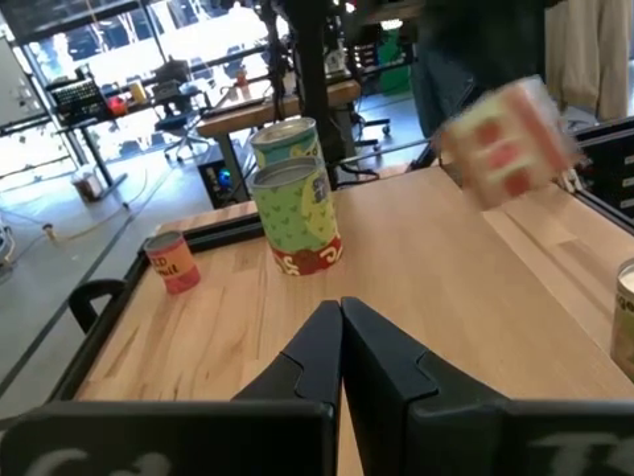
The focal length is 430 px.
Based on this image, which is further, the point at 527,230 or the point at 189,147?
the point at 189,147

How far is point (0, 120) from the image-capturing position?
362.9 centimetres

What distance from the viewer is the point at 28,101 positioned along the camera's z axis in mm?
3609

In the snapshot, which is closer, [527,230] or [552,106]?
[552,106]

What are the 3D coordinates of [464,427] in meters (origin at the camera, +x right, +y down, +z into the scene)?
(0.015, 0.019, 0.044)

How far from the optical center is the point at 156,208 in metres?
3.478

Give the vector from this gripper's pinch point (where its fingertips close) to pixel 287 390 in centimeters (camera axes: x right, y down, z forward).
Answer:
(-0.9, 0.2, -4.9)

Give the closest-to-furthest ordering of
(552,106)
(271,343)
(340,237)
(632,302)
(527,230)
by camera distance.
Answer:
(552,106), (632,302), (340,237), (271,343), (527,230)

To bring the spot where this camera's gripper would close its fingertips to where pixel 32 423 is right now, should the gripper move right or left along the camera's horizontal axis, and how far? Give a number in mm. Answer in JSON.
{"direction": "left", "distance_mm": 29}

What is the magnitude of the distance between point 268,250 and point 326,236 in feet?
1.258

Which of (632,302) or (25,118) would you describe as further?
(25,118)

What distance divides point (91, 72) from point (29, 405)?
2.885 m

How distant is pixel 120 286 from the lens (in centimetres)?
69.4

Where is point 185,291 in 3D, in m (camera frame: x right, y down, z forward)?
(-0.213, 0.087, 0.682)

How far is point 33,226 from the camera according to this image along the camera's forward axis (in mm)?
3838

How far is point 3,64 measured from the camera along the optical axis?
3.481 metres

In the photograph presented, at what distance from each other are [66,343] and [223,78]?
256.2 cm

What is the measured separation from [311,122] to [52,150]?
14.684ft

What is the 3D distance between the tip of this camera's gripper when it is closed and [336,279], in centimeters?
24.3

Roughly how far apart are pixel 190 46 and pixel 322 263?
4.186 m

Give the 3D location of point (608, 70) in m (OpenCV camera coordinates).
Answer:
(1.396, -0.802, 2.107)

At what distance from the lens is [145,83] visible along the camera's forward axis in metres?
3.604

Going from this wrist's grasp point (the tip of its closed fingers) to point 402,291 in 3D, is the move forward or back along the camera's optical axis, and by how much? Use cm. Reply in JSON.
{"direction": "forward", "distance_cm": 21.0}

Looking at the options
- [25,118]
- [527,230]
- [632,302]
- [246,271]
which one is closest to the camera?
[632,302]

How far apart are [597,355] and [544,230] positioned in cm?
39.2

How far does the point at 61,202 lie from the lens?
4244mm

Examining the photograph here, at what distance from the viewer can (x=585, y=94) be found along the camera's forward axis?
2.129m
